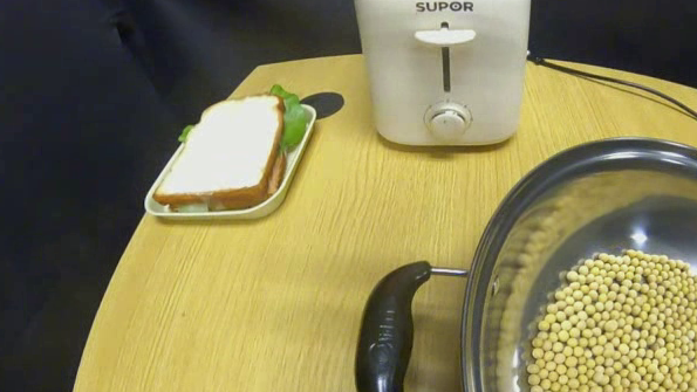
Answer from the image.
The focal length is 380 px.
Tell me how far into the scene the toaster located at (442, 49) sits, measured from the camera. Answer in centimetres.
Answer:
Its depth is about 22.5 cm.
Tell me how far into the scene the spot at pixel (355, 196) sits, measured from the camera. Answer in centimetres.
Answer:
Its depth is about 27.9 cm.
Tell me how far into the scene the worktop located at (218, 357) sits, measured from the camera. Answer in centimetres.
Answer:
Its depth is about 20.3 cm.
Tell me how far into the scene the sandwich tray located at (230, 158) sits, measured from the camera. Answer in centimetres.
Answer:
Its depth is about 28.2 cm.
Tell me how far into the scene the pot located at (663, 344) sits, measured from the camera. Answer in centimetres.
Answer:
Its depth is about 14.6 cm.
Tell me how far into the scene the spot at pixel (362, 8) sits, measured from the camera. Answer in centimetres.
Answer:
Its depth is about 21.9 cm.
